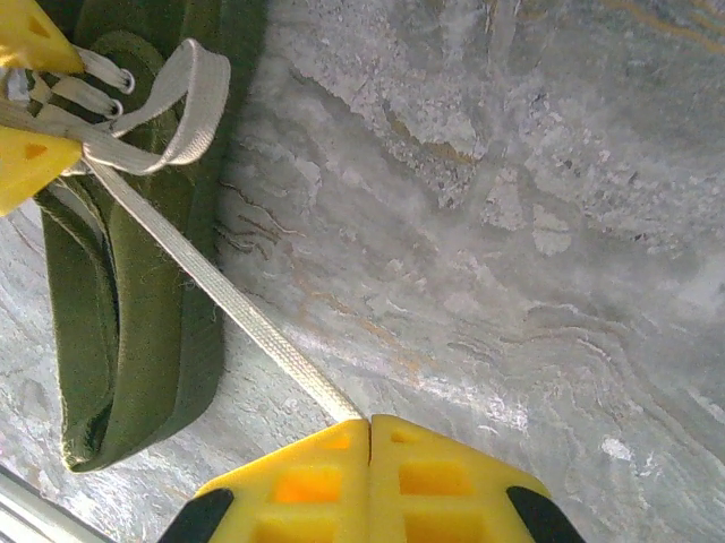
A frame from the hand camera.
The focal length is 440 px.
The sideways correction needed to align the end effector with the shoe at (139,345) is 3.5 inches to the left.
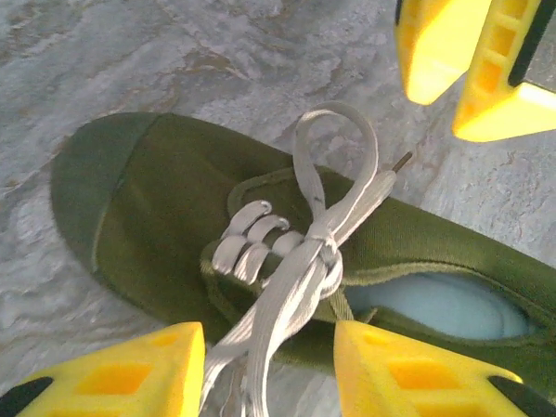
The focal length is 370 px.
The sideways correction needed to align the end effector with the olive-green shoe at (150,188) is 2.2 inches to the left.
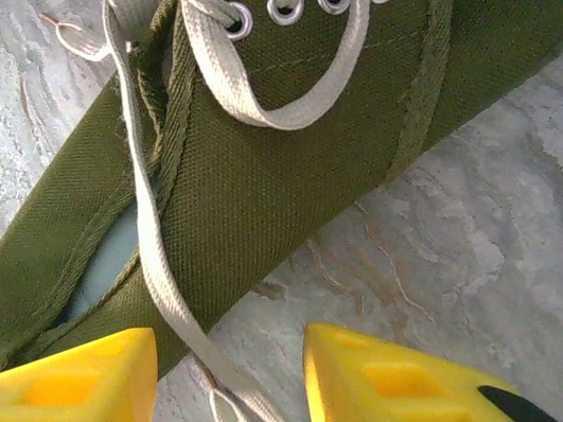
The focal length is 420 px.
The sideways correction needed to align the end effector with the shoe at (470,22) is 2.2 inches to the right.
